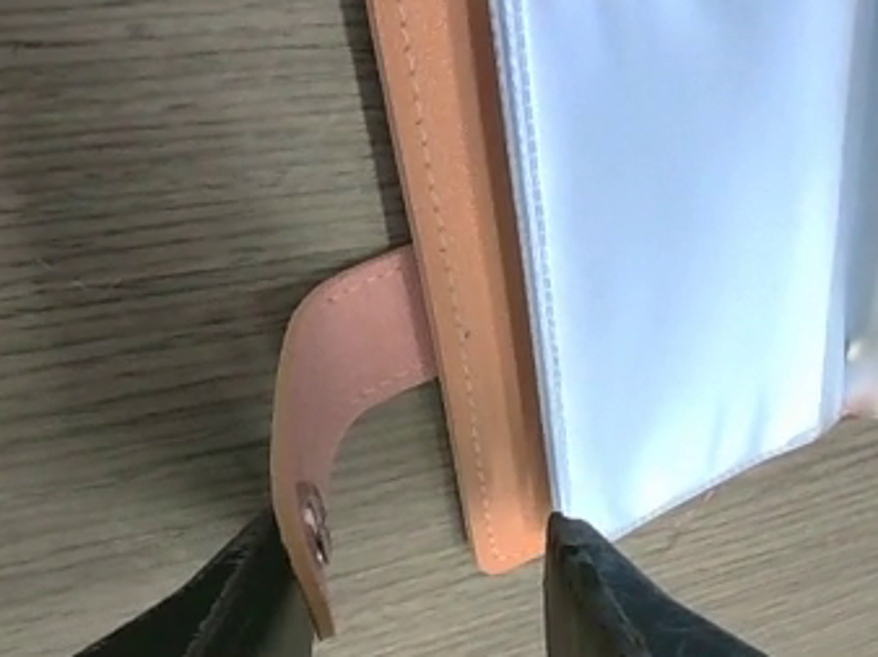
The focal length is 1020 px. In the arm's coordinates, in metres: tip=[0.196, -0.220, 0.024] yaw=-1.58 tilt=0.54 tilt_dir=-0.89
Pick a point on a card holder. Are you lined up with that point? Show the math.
Card holder: at (842, 105)
Spot straight below the gripper: (395, 489)
Offset right in the picture ~ 0.063 m
Offset up in the picture ~ 0.056 m
Picture right, in the arm's axes = (cos(yaw), sin(yaw)) = (cos(-1.58), sin(-1.58)) = (-0.009, -1.000)
Picture up, in the arm's axes = (-sin(yaw), cos(yaw)) = (1.000, -0.009)
Move = offset right * picture right + offset up * picture up = 0.063 * (-0.009, -1.000) + 0.056 * (1.000, -0.009) = (0.055, -0.064) m
Target = tip + move = (0.196, -0.220) + (0.055, -0.064) = (0.251, -0.284) m
Length of the move = sqrt(0.055**2 + (-0.064)**2) = 0.084 m
Lined up (within 0.02 m)? 0.084 >= 0.02, so no
